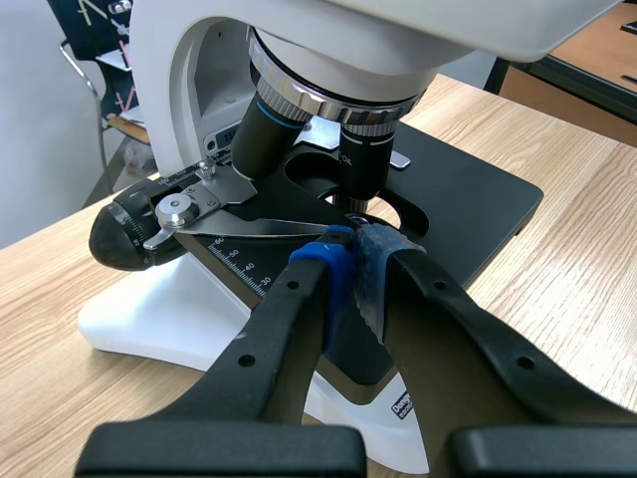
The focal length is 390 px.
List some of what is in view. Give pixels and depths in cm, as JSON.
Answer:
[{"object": "metal slide clip", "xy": [214, 204], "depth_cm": 17.3}, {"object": "objective lenses", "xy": [363, 149], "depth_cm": 15.1}, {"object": "stage", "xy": [468, 199], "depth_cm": 18.3}]

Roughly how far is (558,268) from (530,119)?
0.988 feet

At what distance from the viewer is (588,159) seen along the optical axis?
52.3cm

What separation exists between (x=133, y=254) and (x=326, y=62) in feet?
0.58

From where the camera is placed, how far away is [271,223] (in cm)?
16.8

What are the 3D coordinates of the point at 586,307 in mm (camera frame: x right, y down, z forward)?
(248, 57, 363)

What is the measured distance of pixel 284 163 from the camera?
19.7cm

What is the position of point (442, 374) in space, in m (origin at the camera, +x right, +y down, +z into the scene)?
(0.026, 0.028, 0.086)

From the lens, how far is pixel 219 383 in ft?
0.21

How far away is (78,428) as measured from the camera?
285 mm

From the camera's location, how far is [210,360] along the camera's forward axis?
27.9 cm

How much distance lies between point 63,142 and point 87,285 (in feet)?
3.63

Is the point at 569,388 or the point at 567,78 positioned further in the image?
the point at 567,78

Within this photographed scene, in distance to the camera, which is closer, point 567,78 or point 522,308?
point 522,308

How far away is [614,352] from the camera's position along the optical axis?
1.093 ft

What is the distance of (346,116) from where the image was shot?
0.13 meters

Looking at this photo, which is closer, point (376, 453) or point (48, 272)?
point (376, 453)

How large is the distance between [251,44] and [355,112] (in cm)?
4.1
